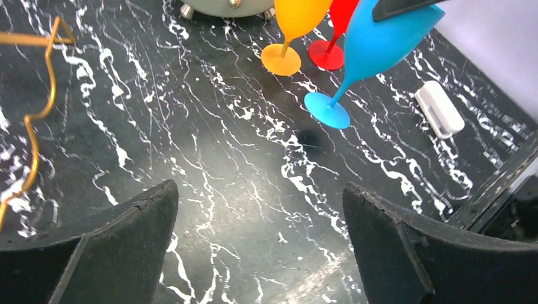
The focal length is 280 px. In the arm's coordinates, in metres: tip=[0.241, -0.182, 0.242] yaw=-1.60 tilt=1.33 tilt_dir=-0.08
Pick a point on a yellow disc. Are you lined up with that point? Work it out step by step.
Yellow disc: pixel (283, 66)
Where the gripper would land if it went straight down: (223, 244)
Offset right in the image ≈ 0.087 m
Offset up in the image ≈ 0.310 m
Image right, in the arm's axes = (cos(yaw), sin(yaw)) = (cos(-1.60), sin(-1.60)) = (-0.029, -1.000)
Image up, in the arm's axes = (-sin(yaw), cos(yaw)) = (1.000, -0.029)
Move = offset right × image right + offset up × image up = 0.087 × (-0.029, -1.000) + 0.310 × (1.000, -0.029) = (0.307, -0.096) m
Target = tip + move = (0.241, -0.182) + (0.307, -0.096) = (0.548, -0.278) m
Length of the move = √(0.307² + (-0.096)²) = 0.322 m
Lined up (within 0.02 m)? 0.322 ≥ 0.02, so no
